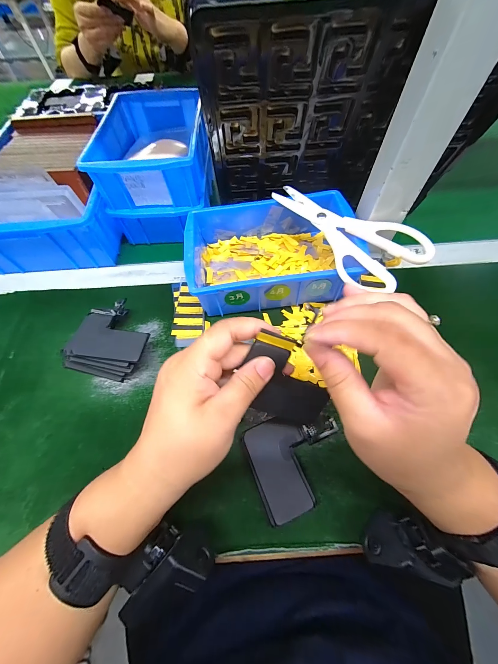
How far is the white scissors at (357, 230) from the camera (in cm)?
28.2
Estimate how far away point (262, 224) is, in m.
0.286
